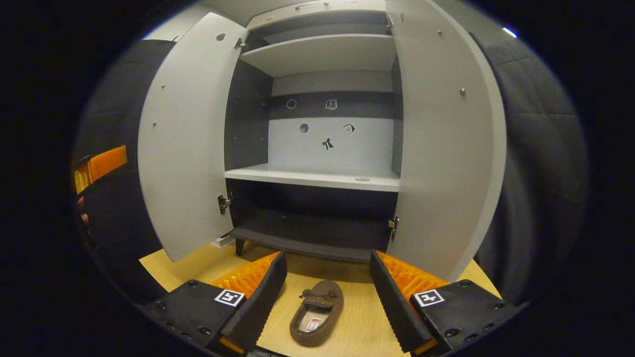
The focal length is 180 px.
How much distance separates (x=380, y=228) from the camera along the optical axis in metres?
0.500

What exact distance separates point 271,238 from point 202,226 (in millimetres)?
207

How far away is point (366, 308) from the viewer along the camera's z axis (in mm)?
293

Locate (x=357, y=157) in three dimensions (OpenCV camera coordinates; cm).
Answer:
(15.3, -9.1, 64.5)

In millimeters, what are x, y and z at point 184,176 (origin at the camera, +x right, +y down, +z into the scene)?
(-321, -9, 320)

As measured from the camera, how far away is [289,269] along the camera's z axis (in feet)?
1.534

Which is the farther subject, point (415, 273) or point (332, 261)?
point (332, 261)

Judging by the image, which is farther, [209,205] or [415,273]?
[209,205]

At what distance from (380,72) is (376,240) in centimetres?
69.9

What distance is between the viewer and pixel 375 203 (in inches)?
24.73

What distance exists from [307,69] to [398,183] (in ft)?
2.020

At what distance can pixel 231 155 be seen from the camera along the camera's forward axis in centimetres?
50.5

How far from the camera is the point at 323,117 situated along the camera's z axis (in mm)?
642

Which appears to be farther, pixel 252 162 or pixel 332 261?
pixel 252 162

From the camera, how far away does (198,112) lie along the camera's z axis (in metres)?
0.327

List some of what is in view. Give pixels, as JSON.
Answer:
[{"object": "wood floor", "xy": [355, 328]}]

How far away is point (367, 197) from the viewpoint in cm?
63.4

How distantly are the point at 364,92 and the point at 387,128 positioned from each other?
0.605 feet
